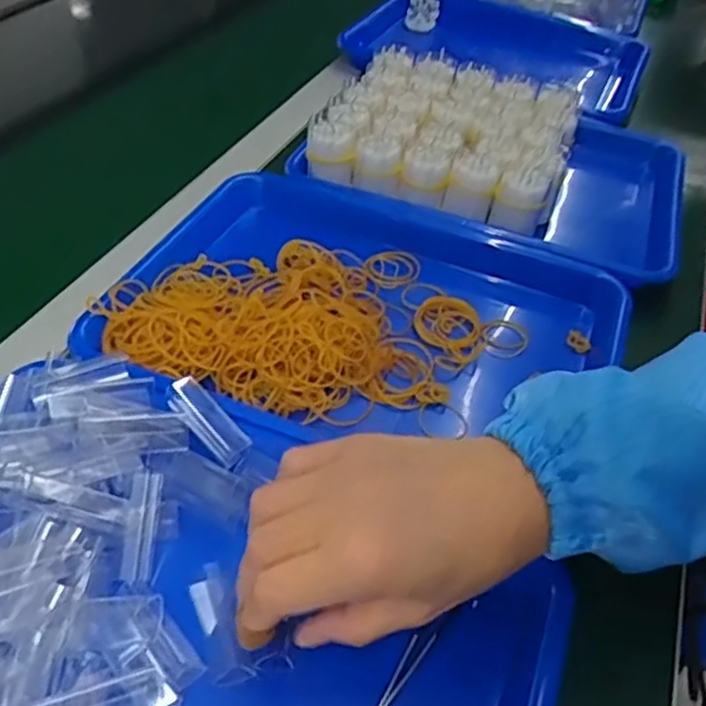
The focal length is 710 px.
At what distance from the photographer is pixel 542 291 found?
549mm

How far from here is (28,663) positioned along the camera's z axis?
305 mm

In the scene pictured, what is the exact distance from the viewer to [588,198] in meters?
0.681

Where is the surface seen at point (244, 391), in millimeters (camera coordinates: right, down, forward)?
(-67, 24, 442)

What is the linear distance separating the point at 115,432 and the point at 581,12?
82.4 cm

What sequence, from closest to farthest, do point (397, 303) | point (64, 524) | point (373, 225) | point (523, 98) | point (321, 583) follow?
point (321, 583), point (64, 524), point (397, 303), point (373, 225), point (523, 98)

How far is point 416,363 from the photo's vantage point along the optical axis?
0.479m

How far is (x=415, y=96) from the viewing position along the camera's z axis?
640 mm

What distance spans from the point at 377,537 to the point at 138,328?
0.238 m

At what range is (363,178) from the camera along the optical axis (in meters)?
0.596

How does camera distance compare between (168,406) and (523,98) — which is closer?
(168,406)

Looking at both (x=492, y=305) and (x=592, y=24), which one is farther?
(x=592, y=24)

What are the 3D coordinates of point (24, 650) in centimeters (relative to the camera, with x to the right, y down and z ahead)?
(-14.1, 12.8, 30.7)

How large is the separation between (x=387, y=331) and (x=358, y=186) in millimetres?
159

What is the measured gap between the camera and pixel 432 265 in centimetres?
56.6

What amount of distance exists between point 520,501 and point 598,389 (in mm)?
58

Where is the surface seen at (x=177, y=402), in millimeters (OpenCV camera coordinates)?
(-97, 27, 394)

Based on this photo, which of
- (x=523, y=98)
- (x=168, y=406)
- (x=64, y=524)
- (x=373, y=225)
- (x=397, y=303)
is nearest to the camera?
(x=64, y=524)

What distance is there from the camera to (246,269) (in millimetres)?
530

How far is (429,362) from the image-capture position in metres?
0.480

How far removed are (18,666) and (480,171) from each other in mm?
449

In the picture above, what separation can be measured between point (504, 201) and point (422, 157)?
0.075 metres

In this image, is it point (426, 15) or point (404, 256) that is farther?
point (426, 15)
